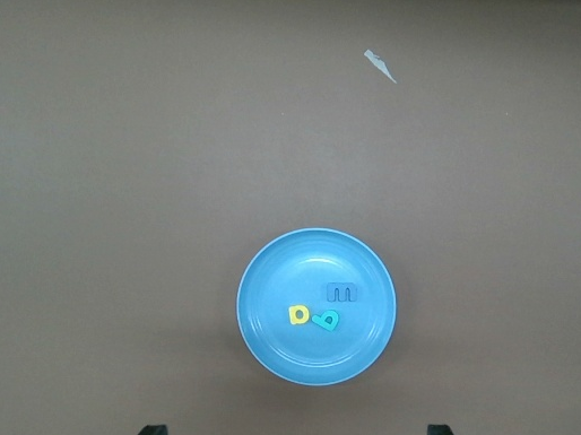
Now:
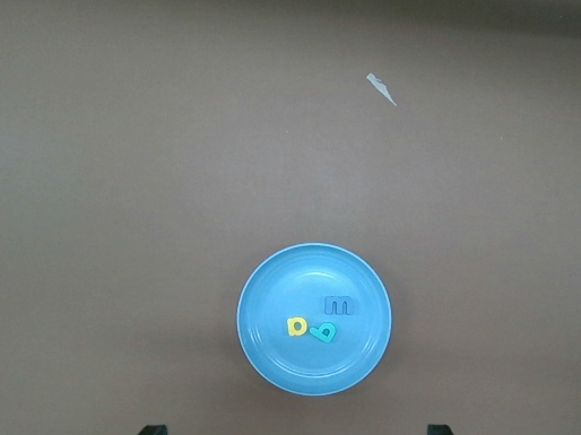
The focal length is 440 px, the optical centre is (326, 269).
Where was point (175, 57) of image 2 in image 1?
[165, 39]
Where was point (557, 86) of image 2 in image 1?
[565, 56]
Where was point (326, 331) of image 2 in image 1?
[329, 319]
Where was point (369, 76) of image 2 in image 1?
[366, 52]
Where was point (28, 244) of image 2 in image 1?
[22, 237]
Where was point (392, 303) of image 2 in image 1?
[397, 288]
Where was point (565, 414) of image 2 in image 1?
[580, 399]
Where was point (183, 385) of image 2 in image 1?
[184, 378]
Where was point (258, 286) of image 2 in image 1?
[257, 274]
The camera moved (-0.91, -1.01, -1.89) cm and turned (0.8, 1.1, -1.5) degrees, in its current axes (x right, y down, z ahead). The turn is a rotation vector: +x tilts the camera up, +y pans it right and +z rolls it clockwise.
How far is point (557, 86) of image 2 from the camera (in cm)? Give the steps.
Match in image 1: (565, 56)
Lens distortion: small
Without the rotation = (565, 56) rotated by (-0.8, -1.1, 1.5) degrees = (558, 72)
Shift in y = 72 - 86 = -14 px
Pixels from centre = 72 - 269 = -197 px
Depth = (focal length · move down - pixels from centre · move ahead) / shift = (440 · (-1.01) - (-197) · (-1.89)) / (-14) = (-444.4 - 372.33) / (-14) = -816.73 / (-14) = 58.3 cm
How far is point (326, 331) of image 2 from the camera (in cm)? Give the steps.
Match in image 1: (329, 319)
Lens distortion: small
Without the rotation = (329, 319) rotated by (-0.8, -1.1, 1.5) degrees = (319, 325)
Shift in x = 319 - 326 = -7 px, too small to triangulate
Estimated depth ≈ 58.1 cm
